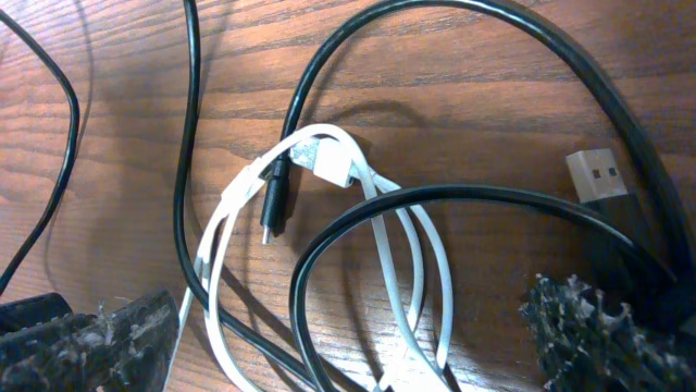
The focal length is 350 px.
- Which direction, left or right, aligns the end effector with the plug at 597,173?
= right
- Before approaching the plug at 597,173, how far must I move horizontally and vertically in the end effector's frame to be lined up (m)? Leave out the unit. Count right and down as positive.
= (0.067, -0.038)
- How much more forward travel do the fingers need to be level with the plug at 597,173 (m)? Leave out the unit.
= 0.015
